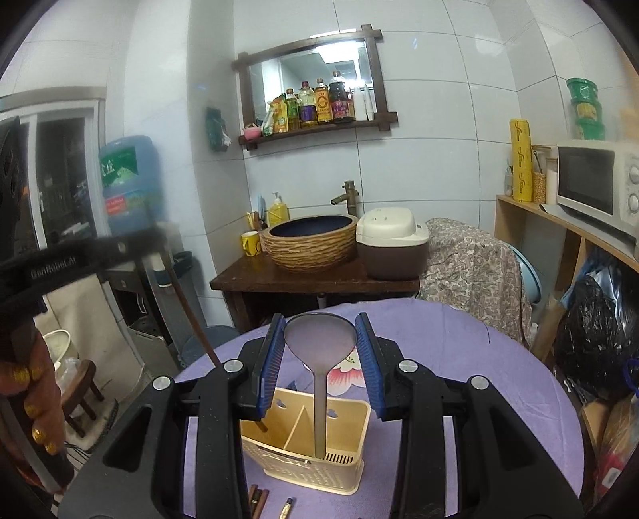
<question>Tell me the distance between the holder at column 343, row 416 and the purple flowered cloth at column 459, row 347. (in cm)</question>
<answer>32.1cm.</answer>
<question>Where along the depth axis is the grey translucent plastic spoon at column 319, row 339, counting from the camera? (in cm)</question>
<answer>12.1cm.</answer>
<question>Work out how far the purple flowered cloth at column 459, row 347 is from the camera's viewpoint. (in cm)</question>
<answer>41.0cm.</answer>
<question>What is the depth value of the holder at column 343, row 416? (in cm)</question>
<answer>21.2cm.</answer>
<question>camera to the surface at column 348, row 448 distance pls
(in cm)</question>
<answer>23.9cm.</answer>
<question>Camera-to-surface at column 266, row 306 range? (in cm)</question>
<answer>113.4cm.</answer>
